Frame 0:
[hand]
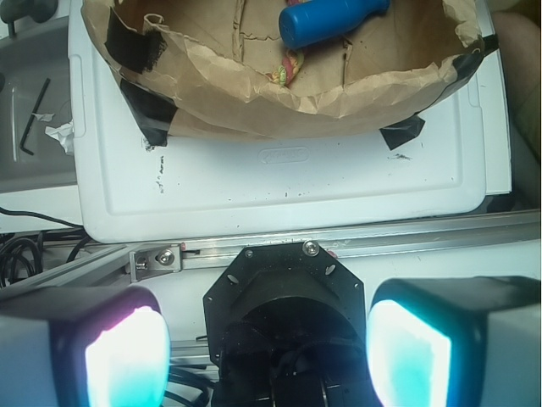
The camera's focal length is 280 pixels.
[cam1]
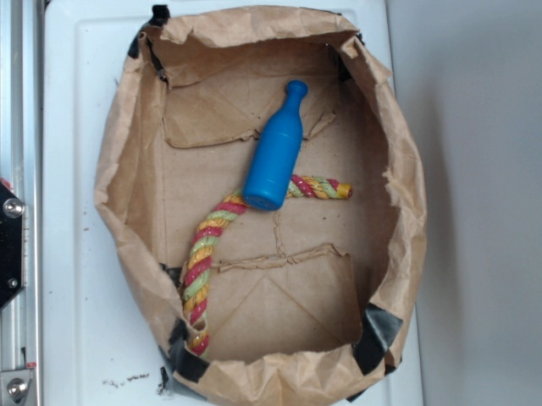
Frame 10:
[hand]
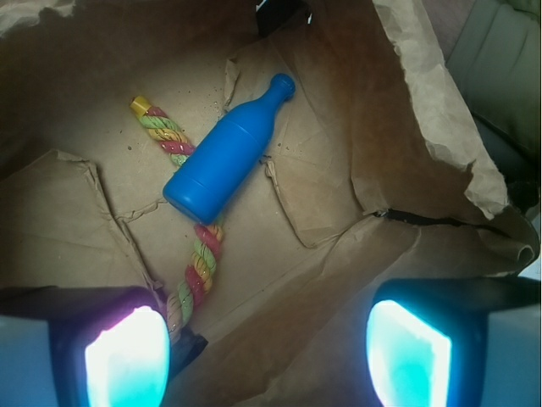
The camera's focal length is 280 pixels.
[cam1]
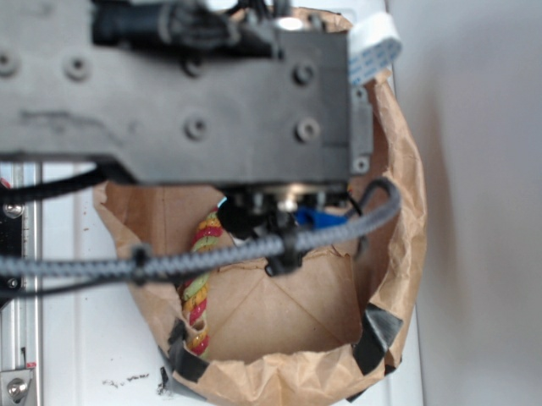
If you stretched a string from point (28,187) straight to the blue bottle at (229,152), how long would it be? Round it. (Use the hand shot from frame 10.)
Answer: Approximately 12 centimeters.
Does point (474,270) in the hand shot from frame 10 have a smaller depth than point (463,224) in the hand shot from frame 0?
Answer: Yes.
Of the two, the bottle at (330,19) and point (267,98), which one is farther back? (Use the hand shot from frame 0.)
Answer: The bottle at (330,19).
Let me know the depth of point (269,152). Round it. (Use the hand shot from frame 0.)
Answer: Approximately 28 centimeters.
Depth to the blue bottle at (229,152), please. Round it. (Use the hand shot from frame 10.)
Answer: Approximately 14 centimeters.
